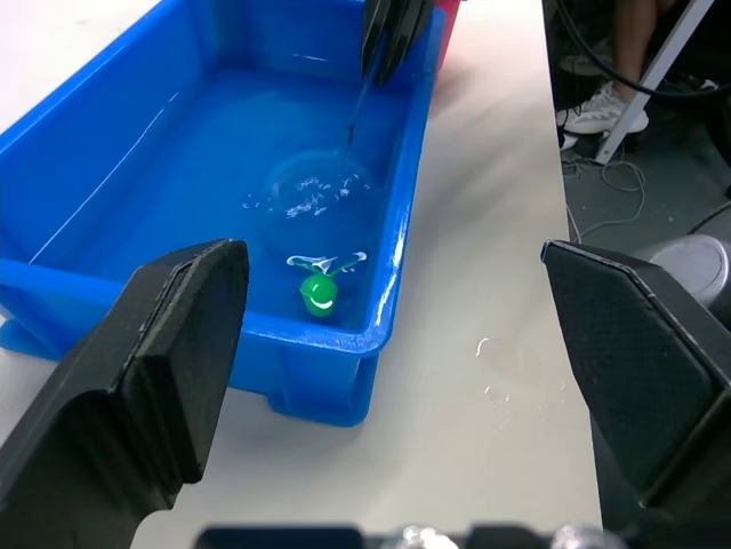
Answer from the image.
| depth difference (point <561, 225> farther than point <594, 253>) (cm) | 23.0 |
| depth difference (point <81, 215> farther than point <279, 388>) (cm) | 4.8 |
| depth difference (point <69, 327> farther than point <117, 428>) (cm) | 13.9 |
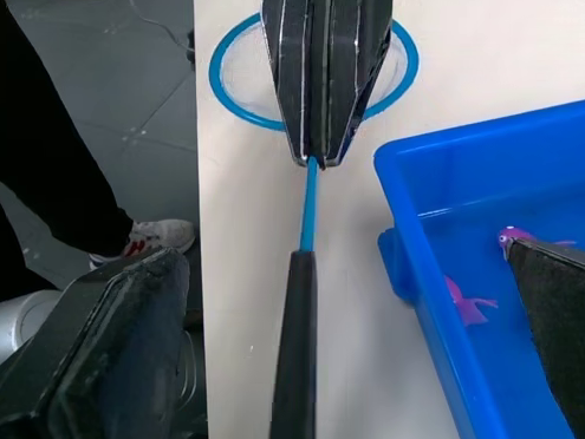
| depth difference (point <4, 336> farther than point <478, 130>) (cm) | 12.8 |
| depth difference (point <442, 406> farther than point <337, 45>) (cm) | 9.8 |
